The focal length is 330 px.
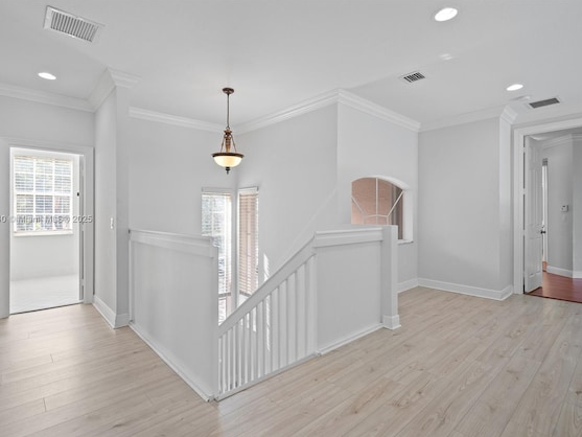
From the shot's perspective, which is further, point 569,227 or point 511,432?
point 569,227

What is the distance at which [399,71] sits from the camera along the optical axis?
12.0 feet

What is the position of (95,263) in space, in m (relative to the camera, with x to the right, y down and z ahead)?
(-2.80, 0.65, 4.69)

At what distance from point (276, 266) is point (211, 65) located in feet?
9.87

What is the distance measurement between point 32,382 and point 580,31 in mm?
5374

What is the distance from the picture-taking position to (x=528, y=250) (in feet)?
17.2

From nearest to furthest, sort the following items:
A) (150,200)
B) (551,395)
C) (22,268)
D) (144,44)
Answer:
(551,395)
(144,44)
(150,200)
(22,268)

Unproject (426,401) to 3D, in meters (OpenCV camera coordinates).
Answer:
(0.91, 1.22, 2.17)

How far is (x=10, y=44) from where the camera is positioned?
3.12 m

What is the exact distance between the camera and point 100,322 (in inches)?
153

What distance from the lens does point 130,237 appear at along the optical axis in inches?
149

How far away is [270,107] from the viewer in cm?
492

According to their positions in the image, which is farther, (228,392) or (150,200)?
(150,200)

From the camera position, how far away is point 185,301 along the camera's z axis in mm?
2676

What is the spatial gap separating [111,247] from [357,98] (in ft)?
12.2

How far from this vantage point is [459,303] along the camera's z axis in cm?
454

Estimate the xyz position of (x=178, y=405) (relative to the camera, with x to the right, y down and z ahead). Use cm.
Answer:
(-77, 127, 222)

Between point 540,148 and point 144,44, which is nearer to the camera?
point 144,44

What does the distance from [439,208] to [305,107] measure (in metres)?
2.82

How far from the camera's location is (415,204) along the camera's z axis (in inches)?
224

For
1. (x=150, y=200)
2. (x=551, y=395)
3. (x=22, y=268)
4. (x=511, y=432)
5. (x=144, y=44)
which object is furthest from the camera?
(x=22, y=268)

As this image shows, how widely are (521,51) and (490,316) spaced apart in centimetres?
295

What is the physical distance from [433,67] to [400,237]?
118 inches
